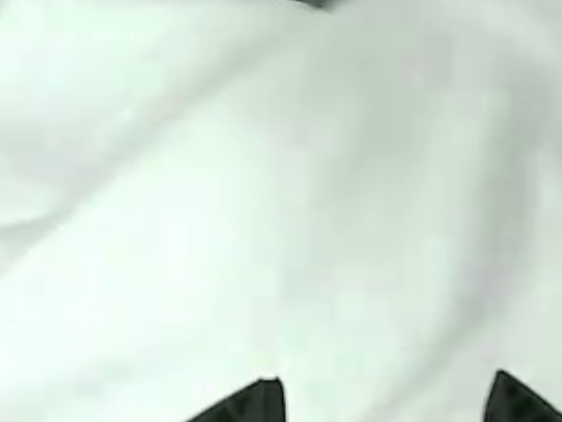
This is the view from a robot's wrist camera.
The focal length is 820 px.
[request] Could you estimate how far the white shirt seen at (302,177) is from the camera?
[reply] around 27.3 centimeters
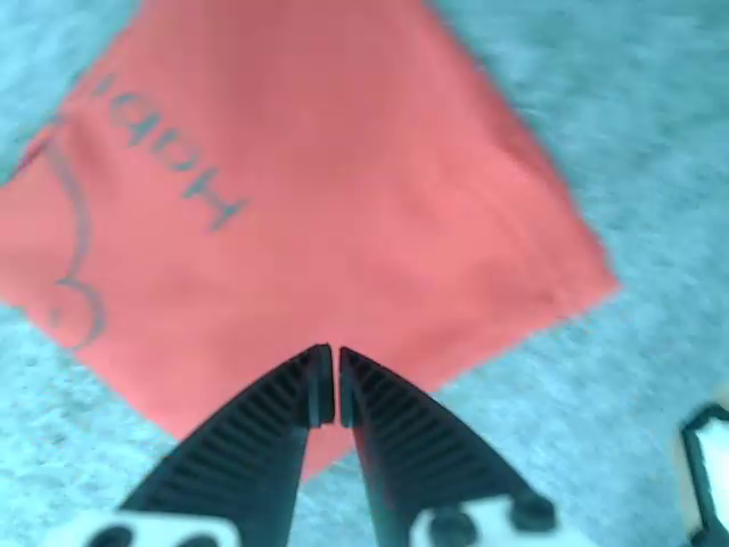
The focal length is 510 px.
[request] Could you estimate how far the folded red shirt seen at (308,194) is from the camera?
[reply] around 18.7 centimeters
